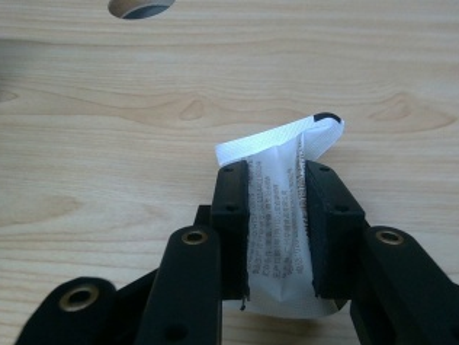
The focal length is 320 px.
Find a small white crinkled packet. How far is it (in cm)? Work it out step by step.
Pixel: (275, 150)
Endpoints: (279, 127), (279, 316)
Size in pixels = 316 - 127 = 189 px
Real size ~ 5.3 cm
Depth = focal length * real size / size in pixels = 320 * 5.3 / 189 = 9.0 cm
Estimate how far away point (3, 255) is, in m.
0.125
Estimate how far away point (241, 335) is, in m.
0.104
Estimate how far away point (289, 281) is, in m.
0.078
